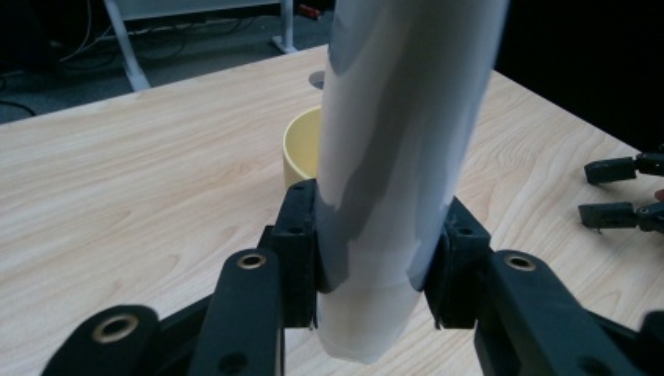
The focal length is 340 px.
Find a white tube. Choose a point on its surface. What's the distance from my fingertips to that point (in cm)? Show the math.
Where the fingertips would meet: pixel (361, 210), depth: about 11.4 cm
White tube: pixel (414, 47), depth: about 4.9 cm
Forward = object depth - fingertip depth = 4.9 - 11.4 = -6.5 cm
Right of the fingertips: about 0.2 cm
Down from the fingertips: about -2.8 cm
Distance = sqrt(forward^2 + right^2 + down^2) = sqrt((-6.5)^2 + 0.2^2 + (-2.8)^2) = 7.1 cm
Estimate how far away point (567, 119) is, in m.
0.45
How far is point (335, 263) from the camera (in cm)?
7.9
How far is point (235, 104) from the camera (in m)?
0.40
